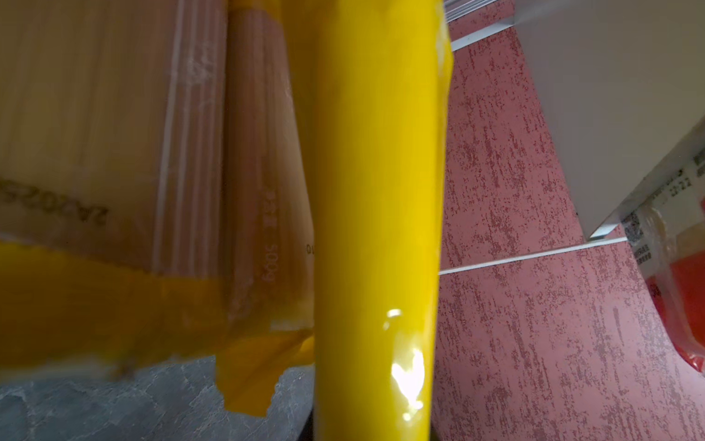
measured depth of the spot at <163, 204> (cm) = 8
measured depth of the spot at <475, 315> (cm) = 62
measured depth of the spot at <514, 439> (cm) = 59
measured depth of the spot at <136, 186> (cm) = 7
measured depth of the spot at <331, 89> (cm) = 5
